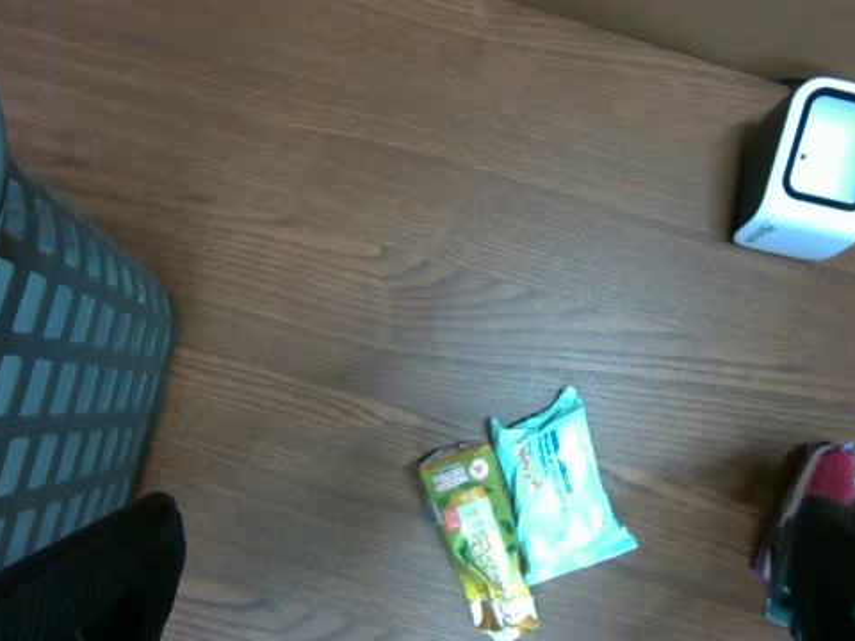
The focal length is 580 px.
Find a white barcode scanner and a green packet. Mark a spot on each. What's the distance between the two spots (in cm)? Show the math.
White barcode scanner: pixel (823, 141), depth ≈ 43.9 cm
Green packet: pixel (460, 470), depth ≈ 41.5 cm
Gap across the image ≈ 37.0 cm
Depth gap = 43.9 − 41.5 = 2.4 cm
Distance = √(gap across the image² + depth gap²) = √(37.0² + 2.4²) = 37.1 cm
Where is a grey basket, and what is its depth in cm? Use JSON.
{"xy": [36, 310], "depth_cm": 24.9}
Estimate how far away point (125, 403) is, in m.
0.369
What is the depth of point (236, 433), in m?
0.446
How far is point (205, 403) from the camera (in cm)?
44.8
